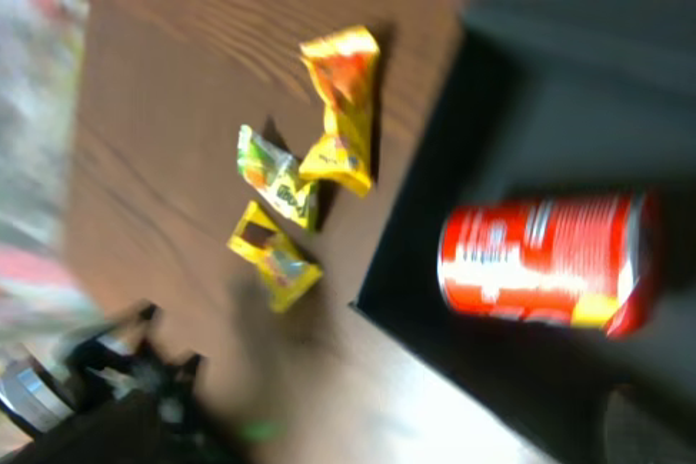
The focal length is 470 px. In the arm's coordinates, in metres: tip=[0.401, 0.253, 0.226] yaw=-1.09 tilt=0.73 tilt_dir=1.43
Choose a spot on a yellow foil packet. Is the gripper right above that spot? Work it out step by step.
Yellow foil packet: pixel (342, 54)
Where the gripper would land: (572, 318)
Error right in the image ≈ -0.181 m
Error up in the image ≈ 0.182 m
Image right, in the arm's axes = (cos(yaw), sin(yaw)) = (cos(-1.09), sin(-1.09)) = (0.462, -0.887)
Image up, in the arm's axes = (-sin(yaw), cos(yaw)) = (0.887, 0.462)
Move = error right × image right + error up × image up = -0.181 × (0.462, -0.887) + 0.182 × (0.887, 0.462) = (0.078, 0.245) m
Target = tip + move = (0.401, 0.253) + (0.078, 0.245) = (0.479, 0.498) m
Distance to move = √(0.078² + 0.245²) = 0.257 m
Lined up (within 0.02 m)? 0.257 ≥ 0.02, so no
